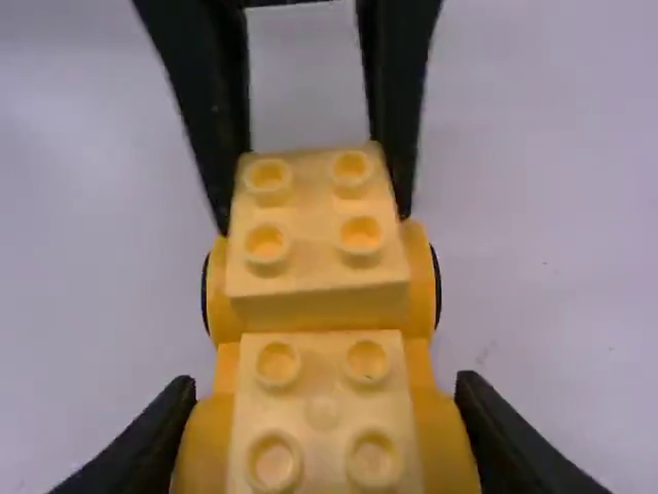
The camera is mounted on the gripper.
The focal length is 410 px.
Q1. How far from the tips of my gripper is the square yellow plastic block near (314, 197)?
A1. It's 4.8 cm.

